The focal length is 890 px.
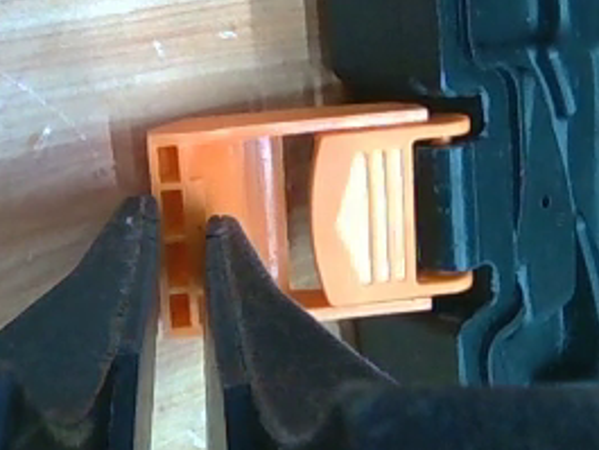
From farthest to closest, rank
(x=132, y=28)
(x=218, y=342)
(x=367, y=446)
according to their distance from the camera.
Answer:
(x=132, y=28) > (x=218, y=342) > (x=367, y=446)

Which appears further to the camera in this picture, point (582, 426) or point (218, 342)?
point (218, 342)

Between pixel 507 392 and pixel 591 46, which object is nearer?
pixel 507 392

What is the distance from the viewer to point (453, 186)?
0.488ft

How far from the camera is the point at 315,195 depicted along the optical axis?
0.147 meters

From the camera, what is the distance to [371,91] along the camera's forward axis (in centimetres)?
15.6

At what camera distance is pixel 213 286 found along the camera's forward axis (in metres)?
0.110

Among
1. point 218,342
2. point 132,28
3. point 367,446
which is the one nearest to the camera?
point 367,446

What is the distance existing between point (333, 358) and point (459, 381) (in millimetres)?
74

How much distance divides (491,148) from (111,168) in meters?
0.063

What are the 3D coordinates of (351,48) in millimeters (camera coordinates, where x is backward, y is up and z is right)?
(-159, 32, 9)

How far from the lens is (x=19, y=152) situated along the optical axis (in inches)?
5.16

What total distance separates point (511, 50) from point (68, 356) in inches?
3.83

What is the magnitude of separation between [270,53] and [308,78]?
0.011m

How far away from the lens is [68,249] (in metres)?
0.140

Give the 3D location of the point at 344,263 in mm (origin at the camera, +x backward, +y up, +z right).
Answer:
(-151, -6, 7)

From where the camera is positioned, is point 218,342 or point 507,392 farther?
point 218,342

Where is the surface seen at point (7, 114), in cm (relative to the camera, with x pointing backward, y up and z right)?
(-12.9, 1.7, -4.4)

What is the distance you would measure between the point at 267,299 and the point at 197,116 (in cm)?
5.8

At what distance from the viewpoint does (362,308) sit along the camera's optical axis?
6.06 inches

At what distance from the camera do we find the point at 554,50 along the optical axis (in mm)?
155

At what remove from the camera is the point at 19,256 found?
13.4 centimetres

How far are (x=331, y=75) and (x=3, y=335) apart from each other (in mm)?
102
